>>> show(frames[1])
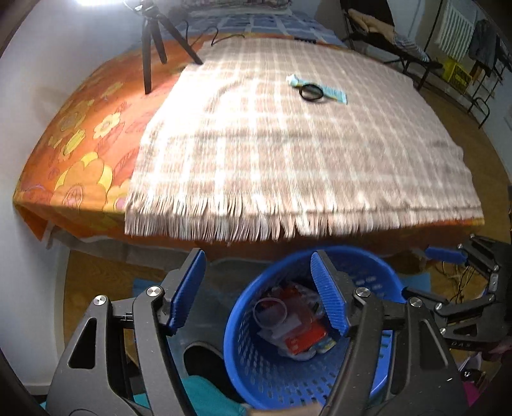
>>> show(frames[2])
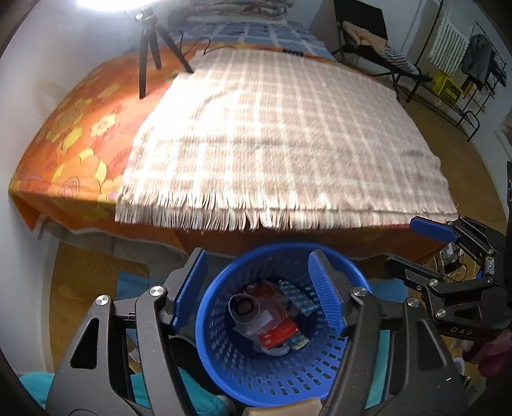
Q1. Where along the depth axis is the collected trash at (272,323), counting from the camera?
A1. 34.1 cm

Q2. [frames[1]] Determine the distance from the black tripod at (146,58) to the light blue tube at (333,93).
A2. 34.3 cm

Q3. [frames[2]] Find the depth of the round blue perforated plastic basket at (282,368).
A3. 28.5 cm

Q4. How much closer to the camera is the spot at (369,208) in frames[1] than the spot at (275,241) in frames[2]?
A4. 6.4 cm

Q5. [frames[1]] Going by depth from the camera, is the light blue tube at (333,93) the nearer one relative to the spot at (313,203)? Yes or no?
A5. no

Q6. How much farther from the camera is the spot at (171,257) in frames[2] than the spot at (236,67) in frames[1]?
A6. 14.7 cm

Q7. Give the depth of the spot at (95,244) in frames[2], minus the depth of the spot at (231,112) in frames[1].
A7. 20.6 cm

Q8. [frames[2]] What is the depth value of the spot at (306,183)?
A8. 24.7 cm

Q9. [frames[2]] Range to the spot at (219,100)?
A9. 30.7 cm

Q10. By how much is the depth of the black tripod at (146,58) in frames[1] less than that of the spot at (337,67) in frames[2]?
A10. 22.2 cm

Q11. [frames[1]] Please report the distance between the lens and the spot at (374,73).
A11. 38.0 cm

